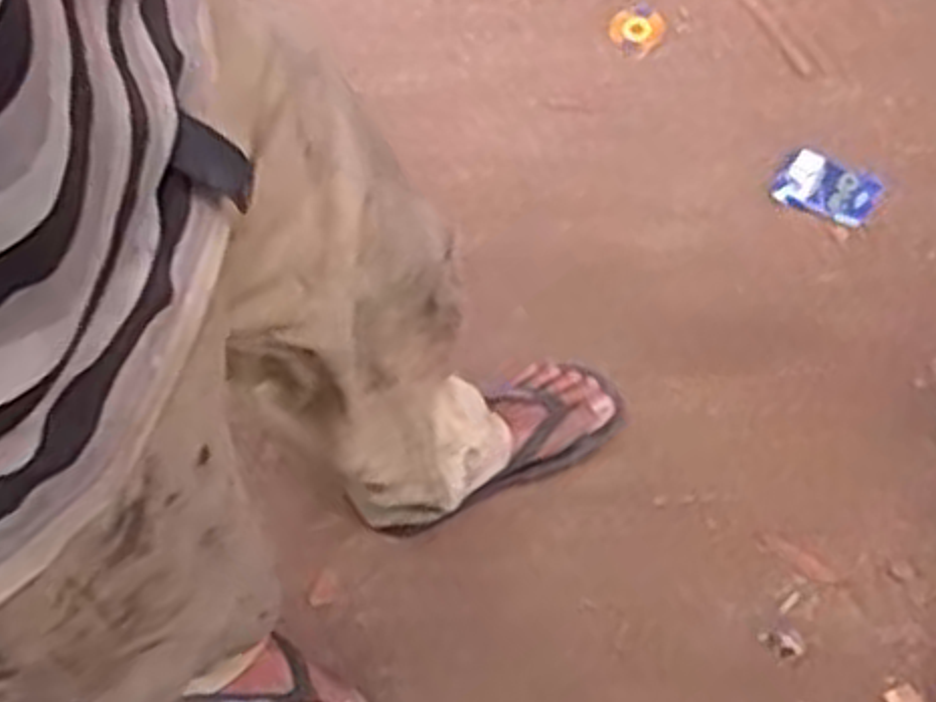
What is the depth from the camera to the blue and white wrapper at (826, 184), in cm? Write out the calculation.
Edge pixels: (778, 170), (876, 209)
True size parallel to the image plane: about 11.2 cm
Size in the image = sqrt((876 - 778)^2 + (209 - 170)^2) = 105 px
Focal length: about 1370 px
Depth = focal length * true size / size in the image = 1370 * 11.2 / 105 = 146.1 cm
